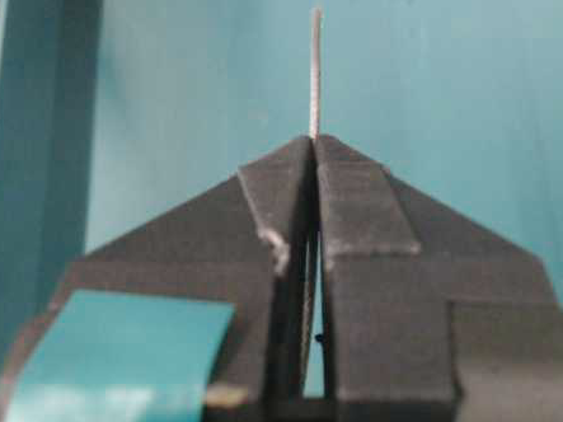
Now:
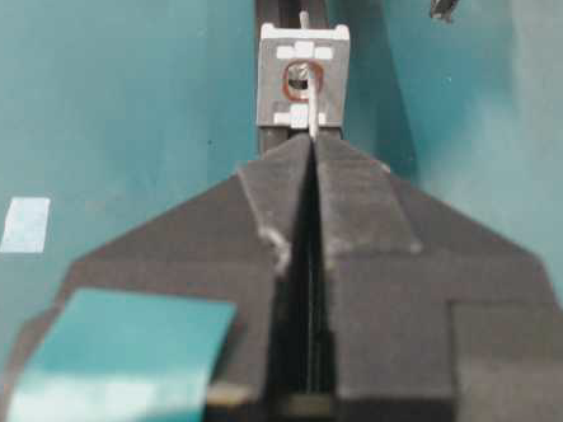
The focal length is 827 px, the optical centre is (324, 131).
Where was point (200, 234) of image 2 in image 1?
on the gripper
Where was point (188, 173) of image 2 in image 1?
out of view
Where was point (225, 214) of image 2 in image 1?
on the gripper
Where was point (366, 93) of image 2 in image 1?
out of view
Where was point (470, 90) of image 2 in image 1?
out of view
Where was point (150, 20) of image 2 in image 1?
out of view
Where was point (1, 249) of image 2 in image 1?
out of view
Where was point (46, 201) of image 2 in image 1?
out of view
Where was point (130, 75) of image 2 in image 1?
out of view
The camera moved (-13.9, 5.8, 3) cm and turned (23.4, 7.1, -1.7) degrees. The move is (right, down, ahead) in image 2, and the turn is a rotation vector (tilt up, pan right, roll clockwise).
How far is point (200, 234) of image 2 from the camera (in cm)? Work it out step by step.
Same point in image 1: it moves with the camera, so can't triangulate
Depth ≈ 9.0 cm
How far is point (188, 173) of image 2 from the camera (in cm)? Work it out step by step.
Same point in image 1: out of view, so can't triangulate
Depth ≈ 22.9 cm
